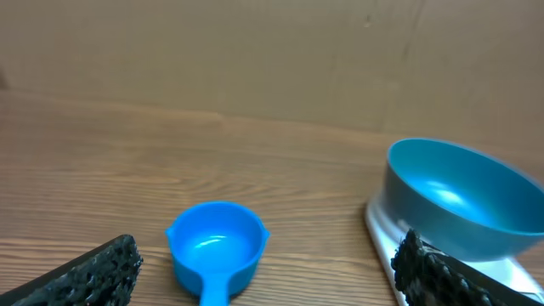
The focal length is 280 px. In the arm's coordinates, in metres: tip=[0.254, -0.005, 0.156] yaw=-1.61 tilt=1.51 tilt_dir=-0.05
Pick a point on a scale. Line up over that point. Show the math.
Scale: at (505, 270)
Where the gripper would land: below the picture
Offset right in the picture ~ 0.276 m
Offset up in the picture ~ 0.128 m
Picture right, in the arm's axes = (cos(yaw), sin(yaw)) = (cos(-1.61), sin(-1.61)) = (-0.039, -0.999)
Picture up, in the arm's axes = (-sin(yaw), cos(yaw)) = (0.999, -0.039)
Move = offset right * picture right + offset up * picture up = 0.276 * (-0.039, -0.999) + 0.128 * (0.999, -0.039) = (0.117, -0.281) m
New position = tip + move = (0.254, -0.005) + (0.117, -0.281) = (0.371, -0.286) m
Distance to move = sqrt(0.117**2 + (-0.281)**2) = 0.304 m
Lined up already (within 0.02 m)? 0.304 >= 0.02, so no
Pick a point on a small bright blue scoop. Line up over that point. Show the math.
Small bright blue scoop: at (218, 235)
Where the gripper would land: below the picture
Offset right in the picture ~ -0.034 m
Offset up in the picture ~ 0.148 m
Picture right, in the arm's axes = (cos(yaw), sin(yaw)) = (cos(-1.61), sin(-1.61)) = (-0.039, -0.999)
Picture up, in the arm's axes = (-sin(yaw), cos(yaw)) = (0.999, -0.039)
Move = offset right * picture right + offset up * picture up = -0.034 * (-0.039, -0.999) + 0.148 * (0.999, -0.039) = (0.149, 0.028) m
New position = tip + move = (0.254, -0.005) + (0.149, 0.028) = (0.403, 0.023) m
Distance to move = sqrt(0.149**2 + 0.028**2) = 0.152 m
Lined up already (within 0.02 m)? 0.152 >= 0.02, so no
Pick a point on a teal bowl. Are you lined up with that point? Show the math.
Teal bowl: at (465, 199)
Where the gripper would land: below the picture
Offset right in the picture ~ 0.274 m
Offset up in the picture ~ 0.216 m
Picture right, in the arm's axes = (cos(yaw), sin(yaw)) = (cos(-1.61), sin(-1.61)) = (-0.039, -0.999)
Picture up, in the arm's axes = (-sin(yaw), cos(yaw)) = (0.999, -0.039)
Move = offset right * picture right + offset up * picture up = 0.274 * (-0.039, -0.999) + 0.216 * (0.999, -0.039) = (0.205, -0.282) m
New position = tip + move = (0.254, -0.005) + (0.205, -0.282) = (0.459, -0.287) m
Distance to move = sqrt(0.205**2 + (-0.282)**2) = 0.349 m
Lined up (within 0.02 m)? 0.349 >= 0.02, so no
